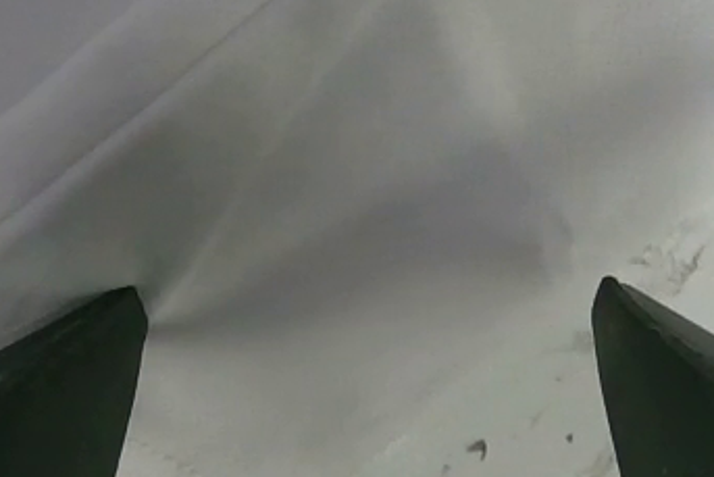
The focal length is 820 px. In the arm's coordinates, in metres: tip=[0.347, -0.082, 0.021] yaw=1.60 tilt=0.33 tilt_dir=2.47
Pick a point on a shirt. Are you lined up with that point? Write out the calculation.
Shirt: pixel (215, 11)
Going straight down, the gripper lands at: (352, 268)
Gap right in the image ≈ -0.019 m
Gap up in the image ≈ 0.055 m
Image right, in the arm's axes = (cos(yaw), sin(yaw)) = (cos(1.60), sin(1.60)) = (-0.029, 1.000)
Image up, in the arm's axes = (-sin(yaw), cos(yaw)) = (-1.000, -0.029)
Move = gap right × image right + gap up × image up = -0.019 × (-0.029, 1.000) + 0.055 × (-1.000, -0.029) = (-0.054, -0.021) m
New position = tip + move = (0.347, -0.082) + (-0.054, -0.021) = (0.293, -0.103) m
Length of the move = √((-0.054)² + (-0.021)²) = 0.058 m
Lined up (within 0.02 m)? 0.058 ≥ 0.02, so no
